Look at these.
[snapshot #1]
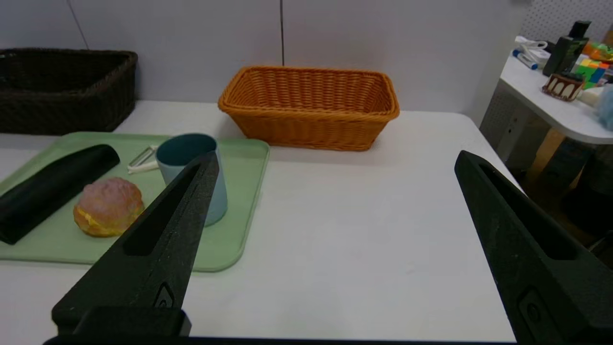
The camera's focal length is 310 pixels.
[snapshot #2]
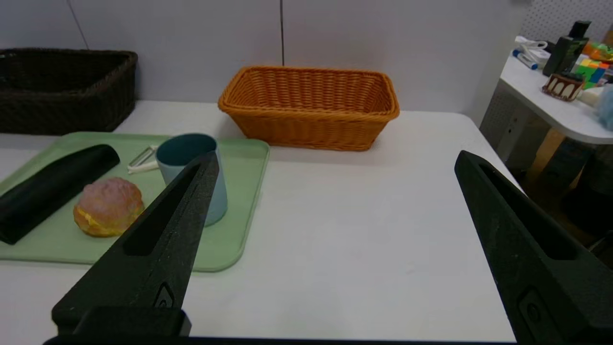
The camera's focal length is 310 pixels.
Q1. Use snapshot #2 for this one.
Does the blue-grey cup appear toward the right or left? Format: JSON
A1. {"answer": "left"}

